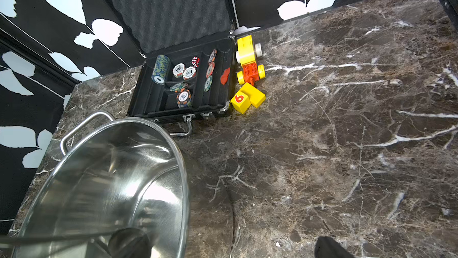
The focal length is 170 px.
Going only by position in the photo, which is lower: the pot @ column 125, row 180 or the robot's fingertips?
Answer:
the robot's fingertips
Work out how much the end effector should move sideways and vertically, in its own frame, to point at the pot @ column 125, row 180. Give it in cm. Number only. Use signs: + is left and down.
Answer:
(+20.6, +11.7)
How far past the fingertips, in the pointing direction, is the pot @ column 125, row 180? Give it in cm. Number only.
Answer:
20.4
